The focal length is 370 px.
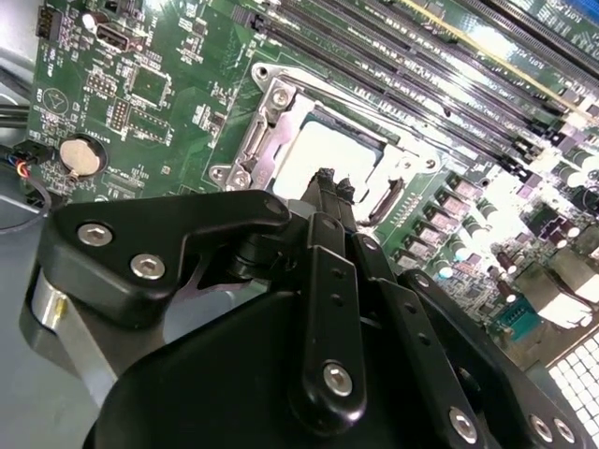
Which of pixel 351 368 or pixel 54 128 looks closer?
pixel 351 368

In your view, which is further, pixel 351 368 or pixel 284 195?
pixel 284 195

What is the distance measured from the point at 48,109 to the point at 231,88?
0.306 feet

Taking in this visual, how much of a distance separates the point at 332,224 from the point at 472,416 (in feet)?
0.224

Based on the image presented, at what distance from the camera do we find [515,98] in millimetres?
169

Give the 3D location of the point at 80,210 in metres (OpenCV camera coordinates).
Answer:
(-0.044, -0.003, 0.075)

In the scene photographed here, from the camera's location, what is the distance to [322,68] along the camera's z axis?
0.166 meters

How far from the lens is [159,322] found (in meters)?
0.074

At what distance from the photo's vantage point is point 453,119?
17.5 cm

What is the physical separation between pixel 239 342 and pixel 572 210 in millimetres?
207

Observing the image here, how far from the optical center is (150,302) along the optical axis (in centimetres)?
6.7

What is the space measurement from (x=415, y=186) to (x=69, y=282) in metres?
0.166

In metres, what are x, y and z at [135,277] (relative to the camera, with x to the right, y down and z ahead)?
(-0.030, 0.010, 0.067)

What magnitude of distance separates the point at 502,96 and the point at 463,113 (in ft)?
0.058

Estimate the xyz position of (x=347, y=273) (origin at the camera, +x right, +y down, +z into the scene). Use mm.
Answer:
(13, 13, 94)

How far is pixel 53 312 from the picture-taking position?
73 mm

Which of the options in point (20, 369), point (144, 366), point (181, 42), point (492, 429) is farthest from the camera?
point (181, 42)

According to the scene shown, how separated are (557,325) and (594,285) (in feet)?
0.117

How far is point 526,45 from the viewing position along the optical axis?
15.7cm

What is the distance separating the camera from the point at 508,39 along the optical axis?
157 millimetres

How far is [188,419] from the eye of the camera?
0.174 ft

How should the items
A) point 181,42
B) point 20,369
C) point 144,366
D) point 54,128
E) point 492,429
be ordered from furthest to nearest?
point 54,128 > point 181,42 > point 20,369 > point 492,429 > point 144,366

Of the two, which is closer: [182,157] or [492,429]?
[492,429]
